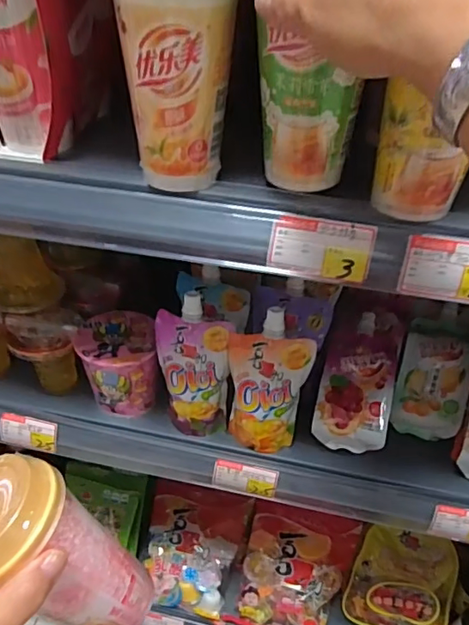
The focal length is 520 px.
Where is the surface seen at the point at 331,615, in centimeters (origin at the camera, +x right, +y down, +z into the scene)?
(16.1, 50.3, 76.6)

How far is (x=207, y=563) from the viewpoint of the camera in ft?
2.58

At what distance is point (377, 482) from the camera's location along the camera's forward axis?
22.28 inches

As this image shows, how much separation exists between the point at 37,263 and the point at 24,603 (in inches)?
18.24

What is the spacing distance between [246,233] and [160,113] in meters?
0.10

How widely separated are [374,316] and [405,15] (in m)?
0.42

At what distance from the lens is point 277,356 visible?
0.51 meters

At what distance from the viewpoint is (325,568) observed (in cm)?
78.1

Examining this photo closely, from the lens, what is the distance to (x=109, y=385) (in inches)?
22.40

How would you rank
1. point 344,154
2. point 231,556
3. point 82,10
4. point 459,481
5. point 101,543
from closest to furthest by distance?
point 101,543 → point 344,154 → point 82,10 → point 459,481 → point 231,556

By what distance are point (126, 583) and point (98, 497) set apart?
59.3 cm

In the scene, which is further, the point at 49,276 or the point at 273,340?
the point at 49,276

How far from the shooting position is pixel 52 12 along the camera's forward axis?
0.40m

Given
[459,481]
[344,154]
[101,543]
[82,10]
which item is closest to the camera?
[101,543]

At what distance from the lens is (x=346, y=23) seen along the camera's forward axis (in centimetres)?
27.0

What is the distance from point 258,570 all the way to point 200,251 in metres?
0.60

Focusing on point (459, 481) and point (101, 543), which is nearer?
point (101, 543)

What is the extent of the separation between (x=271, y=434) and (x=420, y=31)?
39.8 cm

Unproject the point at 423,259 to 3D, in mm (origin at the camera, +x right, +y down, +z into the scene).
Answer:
(131, -30, 382)

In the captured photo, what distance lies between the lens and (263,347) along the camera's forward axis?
0.52 m

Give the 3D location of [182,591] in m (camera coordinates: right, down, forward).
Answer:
(-0.086, 0.463, 0.773)

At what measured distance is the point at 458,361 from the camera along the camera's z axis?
613 mm
